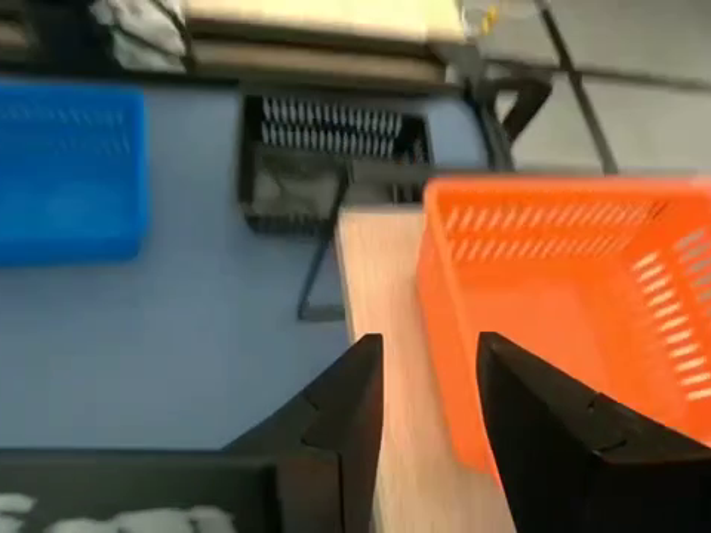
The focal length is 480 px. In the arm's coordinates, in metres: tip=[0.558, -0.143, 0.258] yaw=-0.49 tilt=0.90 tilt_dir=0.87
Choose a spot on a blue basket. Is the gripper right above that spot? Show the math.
Blue basket: at (27, 153)
Where the gripper would land: (304, 472)
Error right in the picture ≈ -0.216 m
Error up in the picture ≈ 0.200 m
Picture right, in the arm's axes = (cos(yaw), sin(yaw)) = (cos(-0.49), sin(-0.49)) = (0.882, -0.471)
Picture up, in the arm's axes = (-sin(yaw), cos(yaw)) = (0.471, 0.882)
Move = error right · picture right + error up · picture up = -0.216 · (0.882, -0.471) + 0.200 · (0.471, 0.882) = (-0.096, 0.278) m
Goal = tip + move = (0.558, -0.143) + (-0.096, 0.278) = (0.462, 0.135) m
Distance to move = √((-0.096)² + 0.278²) = 0.294 m
Lined up (within 0.02 m)? 0.294 ≥ 0.02, so no
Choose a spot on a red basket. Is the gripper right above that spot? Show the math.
Red basket: at (599, 267)
Where the gripper would land: (304, 472)
Error right in the picture ≈ 0.139 m
Error up in the picture ≈ 0.096 m
Picture right, in the arm's axes = (cos(yaw), sin(yaw)) = (cos(-0.49), sin(-0.49)) = (0.882, -0.471)
Picture up, in the arm's axes = (-sin(yaw), cos(yaw)) = (0.471, 0.882)
Move = error right · picture right + error up · picture up = 0.139 · (0.882, -0.471) + 0.096 · (0.471, 0.882) = (0.168, 0.019) m
Goal = tip + move = (0.558, -0.143) + (0.168, 0.019) = (0.726, -0.124) m
Distance to move = √(0.168² + 0.019²) = 0.169 m
Lined up (within 0.02 m)? 0.169 ≥ 0.02, so no
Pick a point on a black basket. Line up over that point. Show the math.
Black basket: at (313, 133)
Where the gripper would land: (304, 472)
Error right in the picture ≈ -0.019 m
Error up in the picture ≈ 0.262 m
Picture right, in the arm's axes = (cos(yaw), sin(yaw)) = (cos(-0.49), sin(-0.49)) = (0.882, -0.471)
Picture up, in the arm's axes = (-sin(yaw), cos(yaw)) = (0.471, 0.882)
Move = error right · picture right + error up · picture up = -0.019 · (0.882, -0.471) + 0.262 · (0.471, 0.882) = (0.107, 0.240) m
Goal = tip + move = (0.558, -0.143) + (0.107, 0.240) = (0.665, 0.097) m
Distance to move = √(0.107² + 0.240²) = 0.263 m
Lined up before moving (within 0.02 m)? 0.263 ≥ 0.02, so no
